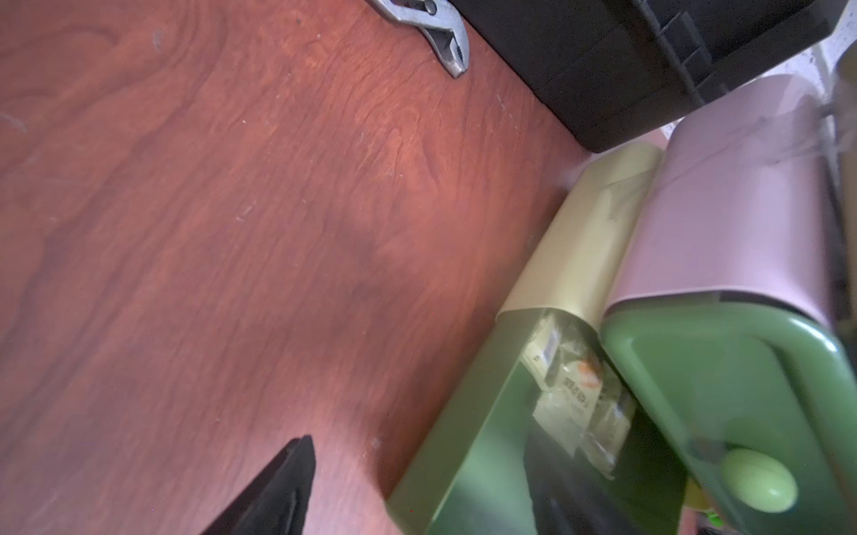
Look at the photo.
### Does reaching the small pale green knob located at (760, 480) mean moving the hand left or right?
right

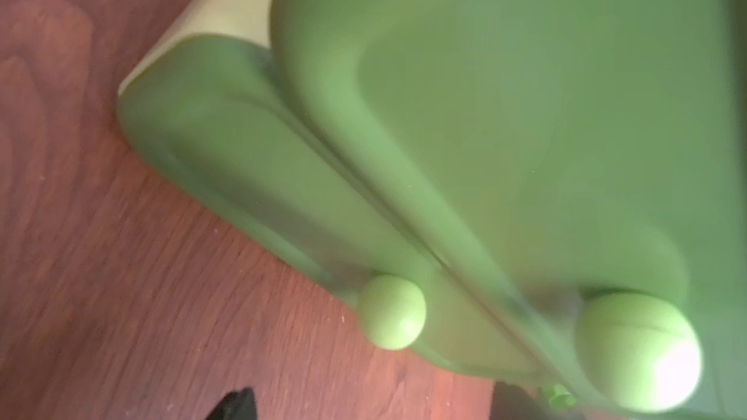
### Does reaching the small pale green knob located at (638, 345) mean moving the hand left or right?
right

